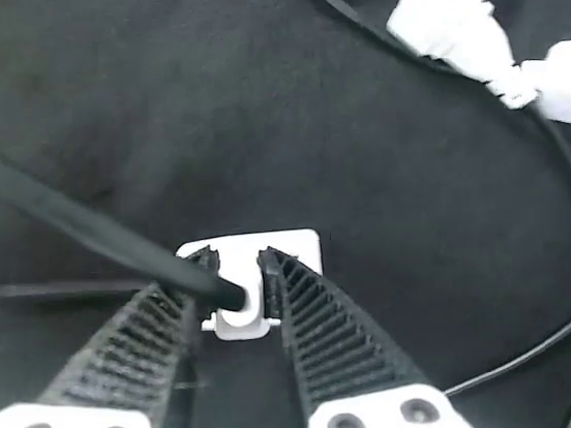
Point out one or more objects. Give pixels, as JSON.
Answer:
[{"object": "cable", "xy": [73, 222]}]

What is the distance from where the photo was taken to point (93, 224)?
3.69 inches

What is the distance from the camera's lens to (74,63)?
194mm

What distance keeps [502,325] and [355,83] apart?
0.104m

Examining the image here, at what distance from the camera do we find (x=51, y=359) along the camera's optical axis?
0.175m

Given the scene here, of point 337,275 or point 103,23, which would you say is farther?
point 103,23

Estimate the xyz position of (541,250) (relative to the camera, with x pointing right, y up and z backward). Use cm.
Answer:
(9.1, -1.3, -17.1)

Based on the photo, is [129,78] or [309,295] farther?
[129,78]

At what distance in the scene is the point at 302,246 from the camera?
6.66 inches

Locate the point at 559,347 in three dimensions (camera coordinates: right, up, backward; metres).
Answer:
(0.093, -0.046, -0.165)

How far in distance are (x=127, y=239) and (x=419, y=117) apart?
126 mm

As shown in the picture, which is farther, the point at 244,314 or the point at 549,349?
the point at 549,349

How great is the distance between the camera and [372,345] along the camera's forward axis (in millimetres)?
94

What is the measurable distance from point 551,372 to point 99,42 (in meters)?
0.213

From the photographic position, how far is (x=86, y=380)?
0.084 metres

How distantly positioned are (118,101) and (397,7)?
0.115m

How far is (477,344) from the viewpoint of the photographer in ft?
0.547

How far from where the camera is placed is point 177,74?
0.191 meters
